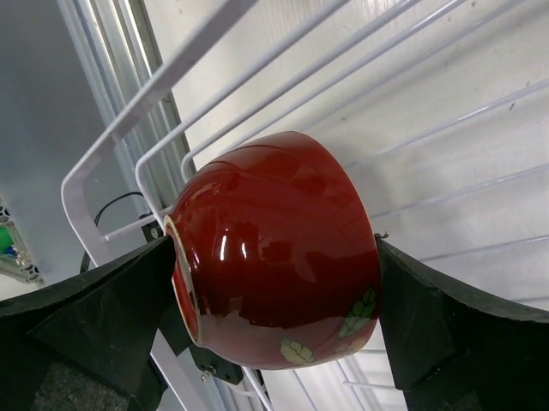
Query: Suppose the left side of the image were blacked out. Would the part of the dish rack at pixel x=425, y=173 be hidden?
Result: no
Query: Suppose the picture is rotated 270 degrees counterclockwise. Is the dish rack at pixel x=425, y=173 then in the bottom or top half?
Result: bottom
